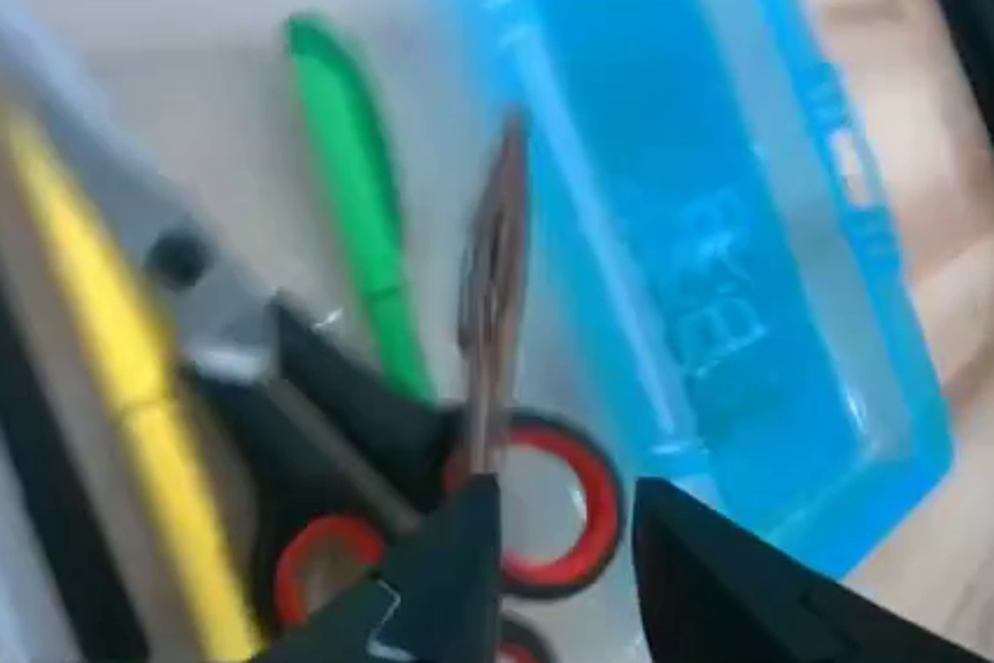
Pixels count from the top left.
To give the yellow pencil located at [124, 394] more sideways clearance from the green marker located at [350, 164], which way should the yellow pencil located at [124, 394] be slid in the image, right or left?
[A] right
[B] left
-> B
Would it be wrong to deny that the green marker located at [350, 164] is to the left of the yellow pencil located at [124, 394], from the camera's perspective?
[A] yes
[B] no
-> B
